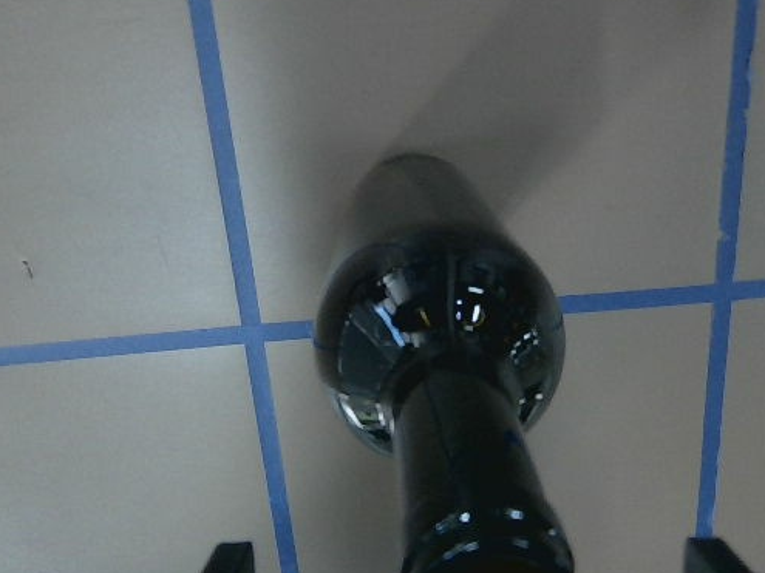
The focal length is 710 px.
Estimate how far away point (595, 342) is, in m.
0.370
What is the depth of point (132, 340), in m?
0.359
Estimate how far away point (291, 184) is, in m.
0.335
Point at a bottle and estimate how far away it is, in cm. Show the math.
Pixel: (441, 320)
Endpoints: (343, 416), (544, 406)
Size in the image = sqrt((544 - 343)^2 + (416 - 406)^2) = 201 px
Actual size: about 5.6 cm
Distance = focal length * actual size / size in the image = 710 * 5.6 / 201 = 19.8 cm
